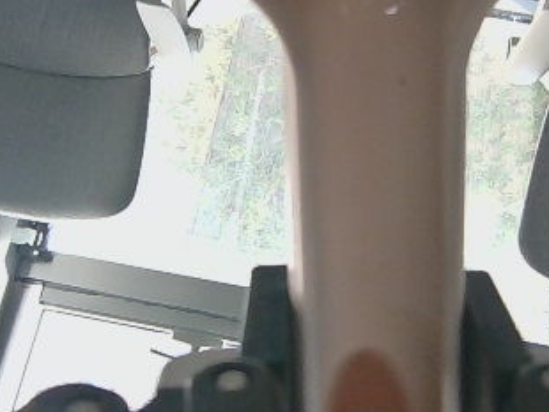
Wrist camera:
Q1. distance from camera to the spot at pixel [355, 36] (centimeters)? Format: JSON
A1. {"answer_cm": 13.4}

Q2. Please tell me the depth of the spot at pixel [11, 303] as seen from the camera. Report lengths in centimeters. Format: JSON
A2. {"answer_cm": 181.6}

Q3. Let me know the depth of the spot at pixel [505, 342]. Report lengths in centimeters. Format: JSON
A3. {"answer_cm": 12.7}

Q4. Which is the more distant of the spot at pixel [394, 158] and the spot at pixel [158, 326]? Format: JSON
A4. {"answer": "spot at pixel [158, 326]"}

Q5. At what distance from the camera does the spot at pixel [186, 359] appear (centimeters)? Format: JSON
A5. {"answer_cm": 12.3}

